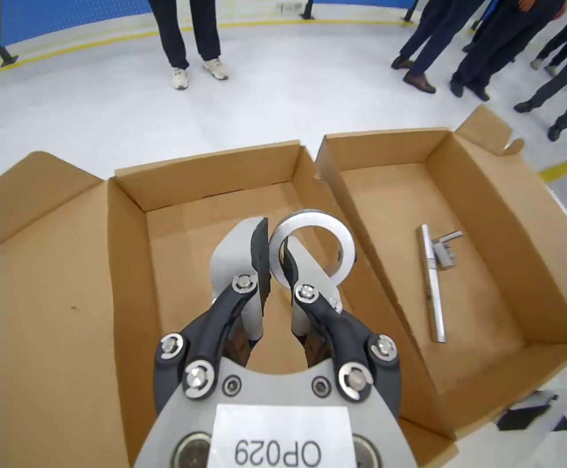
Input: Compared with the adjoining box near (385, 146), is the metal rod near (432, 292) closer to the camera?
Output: yes
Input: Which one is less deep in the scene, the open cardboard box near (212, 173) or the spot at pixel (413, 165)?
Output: The open cardboard box near (212, 173) is nearer.
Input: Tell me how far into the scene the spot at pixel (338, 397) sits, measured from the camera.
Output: Looks like 6 cm.
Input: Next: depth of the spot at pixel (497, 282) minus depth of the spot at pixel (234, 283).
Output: Approximately 18 cm.
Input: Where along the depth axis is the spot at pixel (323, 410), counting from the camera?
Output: 5 cm.
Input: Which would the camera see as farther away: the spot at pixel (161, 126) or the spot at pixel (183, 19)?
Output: The spot at pixel (183, 19).
